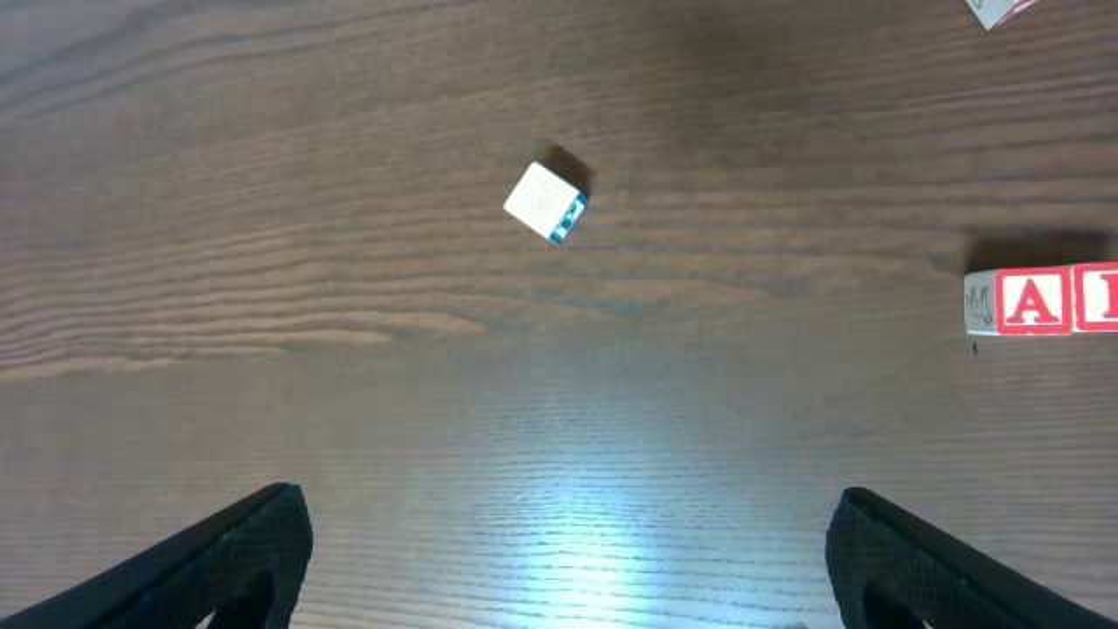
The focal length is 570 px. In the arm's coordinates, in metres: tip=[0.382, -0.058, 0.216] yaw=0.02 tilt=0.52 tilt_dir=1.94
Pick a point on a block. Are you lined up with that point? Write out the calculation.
Block: pixel (545, 203)
Where the gripper would land: (639, 389)
Error right in the image ≈ -0.047 m
Error up in the image ≈ 0.098 m
Image right, in the arm's axes = (cos(yaw), sin(yaw)) = (cos(0.02), sin(0.02)) = (1.000, 0.020)
Image up, in the arm's axes = (-sin(yaw), cos(yaw)) = (-0.020, 1.000)
Move = error right × image right + error up × image up = -0.047 × (1.000, 0.020) + 0.098 × (-0.020, 1.000) = (-0.049, 0.097) m
Target = tip + move = (0.382, -0.058) + (-0.049, 0.097) = (0.333, 0.039) m
Length of the move = √((-0.049)² + 0.097²) = 0.109 m
Lined up (within 0.02 m)? 0.109 ≥ 0.02, so no
